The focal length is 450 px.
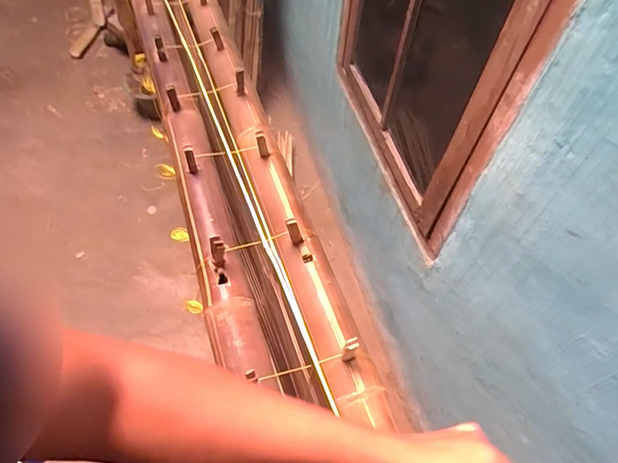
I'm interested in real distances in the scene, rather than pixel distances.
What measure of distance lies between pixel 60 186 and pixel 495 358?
5.437 ft

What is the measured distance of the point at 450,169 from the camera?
0.839 m

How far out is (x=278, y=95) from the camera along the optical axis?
2.154 m

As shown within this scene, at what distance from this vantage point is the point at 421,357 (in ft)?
3.855

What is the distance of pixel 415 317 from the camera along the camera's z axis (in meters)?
1.146

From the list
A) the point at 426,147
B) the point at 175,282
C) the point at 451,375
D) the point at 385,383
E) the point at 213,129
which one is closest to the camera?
the point at 213,129

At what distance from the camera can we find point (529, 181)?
2.062ft

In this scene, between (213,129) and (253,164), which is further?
(213,129)

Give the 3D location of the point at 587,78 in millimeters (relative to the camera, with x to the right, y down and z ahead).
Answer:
(303, -168, 502)

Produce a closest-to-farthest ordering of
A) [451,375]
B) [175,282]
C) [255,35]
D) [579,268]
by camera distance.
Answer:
[579,268] < [451,375] < [175,282] < [255,35]

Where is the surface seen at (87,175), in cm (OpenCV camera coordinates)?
(-88.0, -22.1, 175.9)

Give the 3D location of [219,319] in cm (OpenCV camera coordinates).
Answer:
(-12.1, 12.0, 60.7)

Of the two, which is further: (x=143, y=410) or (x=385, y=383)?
(x=385, y=383)

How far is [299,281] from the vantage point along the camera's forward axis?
2.145 feet

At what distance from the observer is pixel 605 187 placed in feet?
1.673

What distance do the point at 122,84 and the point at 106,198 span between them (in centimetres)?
57.8

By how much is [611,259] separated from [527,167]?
0.165m

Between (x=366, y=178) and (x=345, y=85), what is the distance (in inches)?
11.76

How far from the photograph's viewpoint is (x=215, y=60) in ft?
3.458

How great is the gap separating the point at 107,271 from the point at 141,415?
1.383 metres

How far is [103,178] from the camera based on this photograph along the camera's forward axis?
1775mm

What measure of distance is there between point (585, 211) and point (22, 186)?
1924 mm

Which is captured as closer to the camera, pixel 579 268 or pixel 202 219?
pixel 579 268
